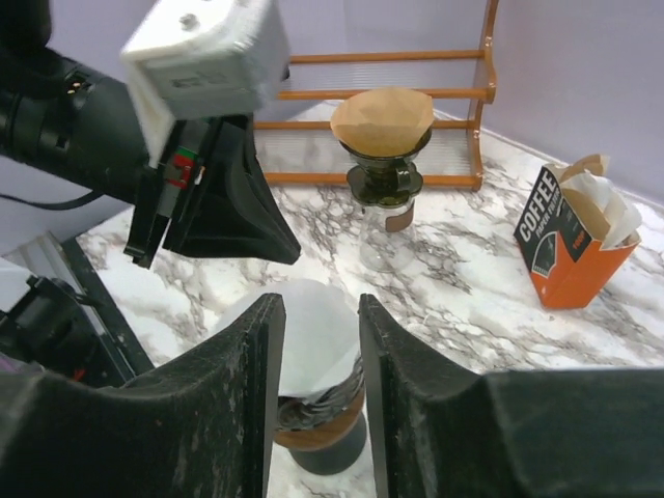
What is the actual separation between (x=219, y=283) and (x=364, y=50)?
641 mm

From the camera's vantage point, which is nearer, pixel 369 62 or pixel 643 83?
pixel 643 83

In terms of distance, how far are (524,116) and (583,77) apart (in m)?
0.122

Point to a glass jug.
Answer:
[386, 241]

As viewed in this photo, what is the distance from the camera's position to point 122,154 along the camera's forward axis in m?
0.187

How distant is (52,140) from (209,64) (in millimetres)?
101

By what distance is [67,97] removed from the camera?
0.582ft

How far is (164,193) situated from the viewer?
186 mm

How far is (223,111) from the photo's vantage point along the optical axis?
14.3 centimetres

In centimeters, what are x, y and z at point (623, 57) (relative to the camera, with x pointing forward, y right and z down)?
(56.3, 40.4, -27.3)

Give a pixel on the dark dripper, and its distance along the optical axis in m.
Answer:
(316,427), 0.280 m

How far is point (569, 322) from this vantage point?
1.688 feet

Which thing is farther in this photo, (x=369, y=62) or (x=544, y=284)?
(x=369, y=62)

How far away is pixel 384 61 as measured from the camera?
0.711 m

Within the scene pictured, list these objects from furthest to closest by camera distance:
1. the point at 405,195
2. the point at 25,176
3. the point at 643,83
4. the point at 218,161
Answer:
the point at 25,176
the point at 643,83
the point at 405,195
the point at 218,161

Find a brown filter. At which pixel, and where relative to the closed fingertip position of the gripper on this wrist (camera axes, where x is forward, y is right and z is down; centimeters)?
(386, 122), offset (27.6, 5.9, -15.4)

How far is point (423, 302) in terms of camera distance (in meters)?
0.555

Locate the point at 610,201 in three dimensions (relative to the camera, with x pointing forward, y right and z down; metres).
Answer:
(0.420, 0.287, -0.052)

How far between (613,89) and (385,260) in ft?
1.388

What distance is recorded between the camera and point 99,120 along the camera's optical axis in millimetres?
182
